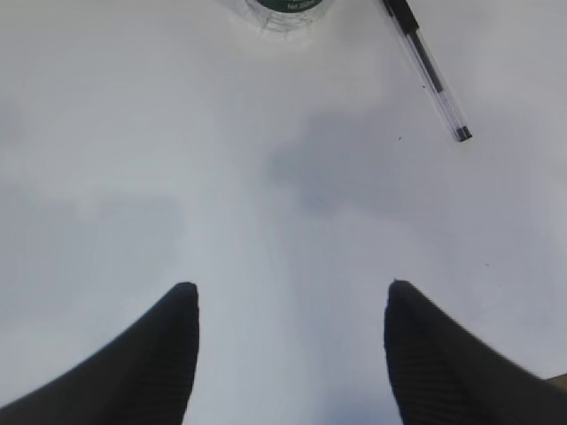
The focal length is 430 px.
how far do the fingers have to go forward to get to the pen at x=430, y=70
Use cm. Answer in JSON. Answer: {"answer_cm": 21.0}
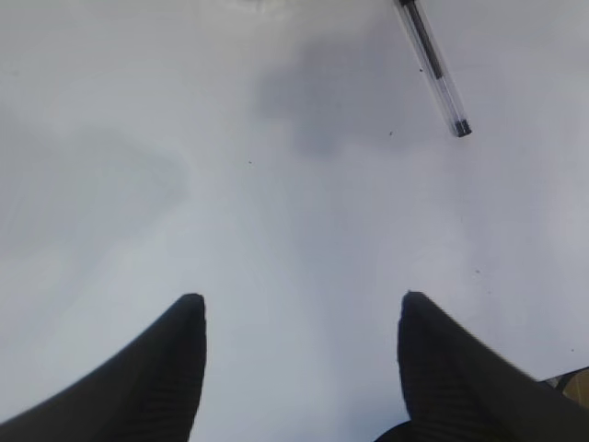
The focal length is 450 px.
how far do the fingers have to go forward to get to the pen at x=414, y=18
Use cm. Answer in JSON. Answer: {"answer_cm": 18.2}
